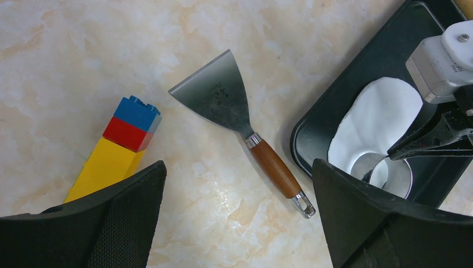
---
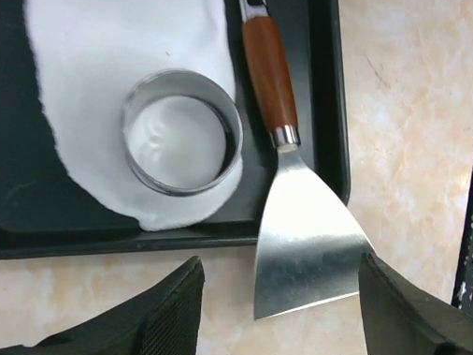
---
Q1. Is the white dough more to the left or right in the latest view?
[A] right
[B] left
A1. [B]

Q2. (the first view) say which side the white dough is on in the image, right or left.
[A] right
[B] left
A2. [A]

